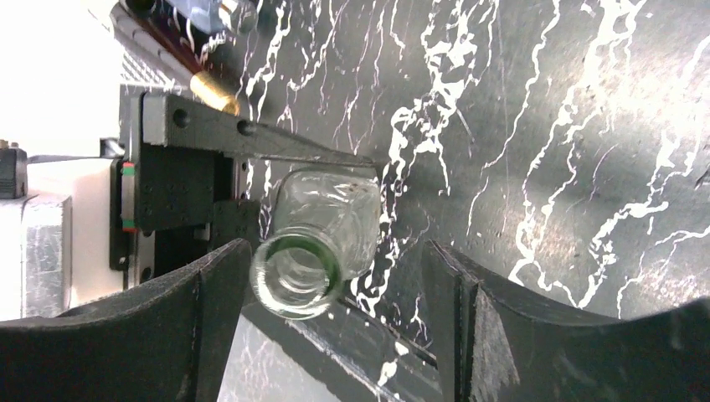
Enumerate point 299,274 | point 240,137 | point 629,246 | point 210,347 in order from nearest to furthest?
point 210,347
point 299,274
point 240,137
point 629,246

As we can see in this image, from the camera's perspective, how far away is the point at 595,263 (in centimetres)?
26.6

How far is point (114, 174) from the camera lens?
0.159 m

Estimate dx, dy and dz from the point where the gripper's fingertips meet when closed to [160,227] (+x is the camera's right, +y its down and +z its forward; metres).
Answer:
(-0.083, -0.007, 0.019)

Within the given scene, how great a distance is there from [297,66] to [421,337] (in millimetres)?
318

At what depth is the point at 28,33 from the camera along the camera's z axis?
1.855 ft

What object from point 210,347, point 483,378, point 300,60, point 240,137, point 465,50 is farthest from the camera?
point 300,60

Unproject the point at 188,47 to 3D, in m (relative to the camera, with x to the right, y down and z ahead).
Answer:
(-0.218, -0.206, 0.471)

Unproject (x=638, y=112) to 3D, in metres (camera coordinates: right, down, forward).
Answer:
(0.189, -0.061, 0.239)

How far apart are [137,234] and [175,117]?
56 millimetres

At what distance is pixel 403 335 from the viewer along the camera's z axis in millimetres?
373

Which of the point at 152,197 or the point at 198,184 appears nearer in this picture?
the point at 152,197

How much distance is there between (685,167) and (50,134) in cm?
86.7

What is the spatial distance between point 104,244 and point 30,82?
2.117ft

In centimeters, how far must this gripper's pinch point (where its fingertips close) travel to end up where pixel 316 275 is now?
1.7

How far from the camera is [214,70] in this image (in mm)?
489

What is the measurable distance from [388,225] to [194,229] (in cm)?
20.3

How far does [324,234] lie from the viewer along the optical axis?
0.164 m

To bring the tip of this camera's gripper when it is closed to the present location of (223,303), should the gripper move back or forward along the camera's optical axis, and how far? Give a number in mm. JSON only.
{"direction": "back", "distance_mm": 33}

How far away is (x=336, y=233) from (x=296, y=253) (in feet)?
0.077

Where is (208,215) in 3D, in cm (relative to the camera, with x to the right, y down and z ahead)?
(-8.0, 0.6, 19.7)

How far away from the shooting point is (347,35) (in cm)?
36.1

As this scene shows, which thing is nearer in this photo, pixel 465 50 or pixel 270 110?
pixel 465 50

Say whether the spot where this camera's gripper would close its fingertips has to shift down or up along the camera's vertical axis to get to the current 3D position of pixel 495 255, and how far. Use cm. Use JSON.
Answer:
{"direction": "down", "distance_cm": 2.5}

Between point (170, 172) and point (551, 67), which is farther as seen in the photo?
point (551, 67)

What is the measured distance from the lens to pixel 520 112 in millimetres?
281

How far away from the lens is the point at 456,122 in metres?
0.311
